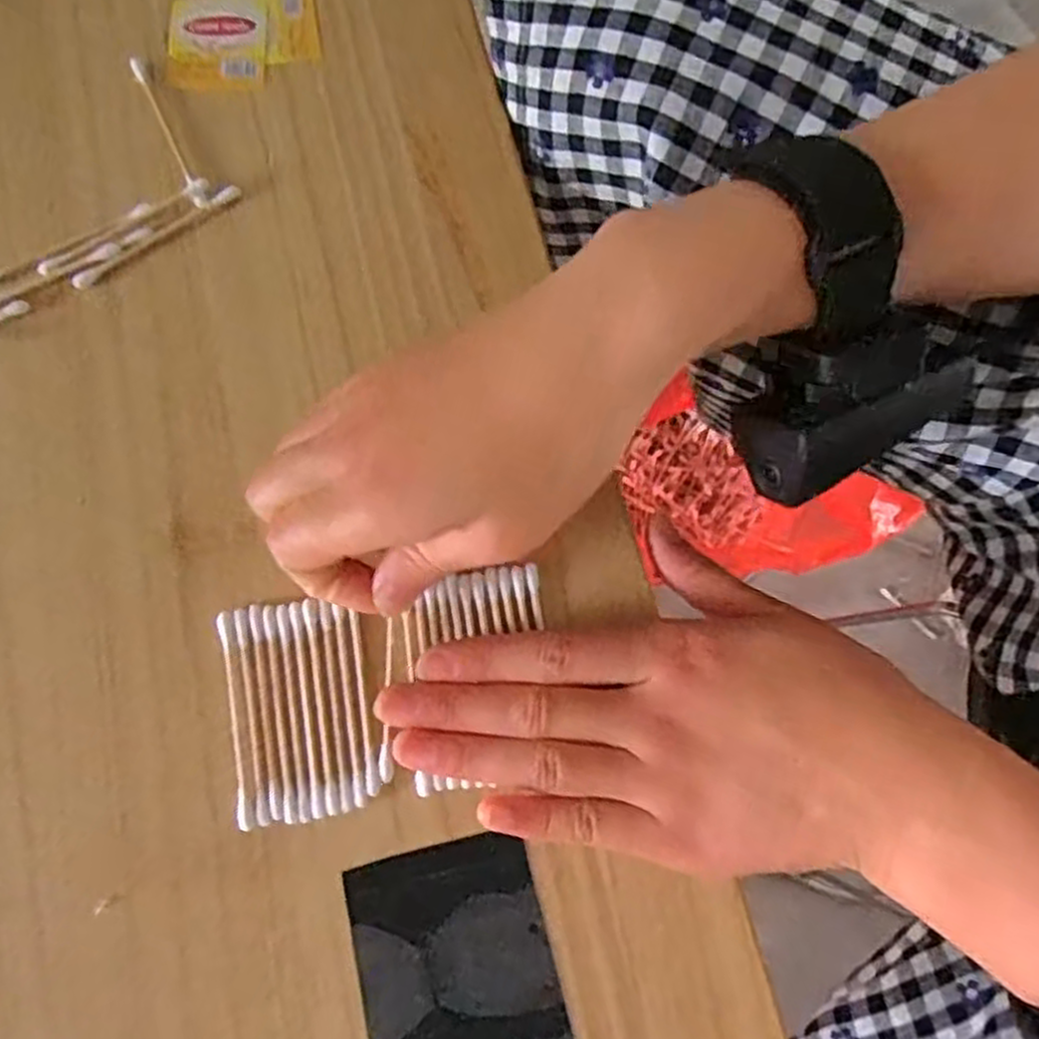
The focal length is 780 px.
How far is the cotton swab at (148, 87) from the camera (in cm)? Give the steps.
Edge pixels: (133, 57), (196, 187)
Real size ≈ 5.6 cm
Size in the image = √((196 - 133)² + (187 - 57)²) = 144 px
Depth = focal length × real size / size in the image = 780 × 5.6 / 144 = 30.3 cm
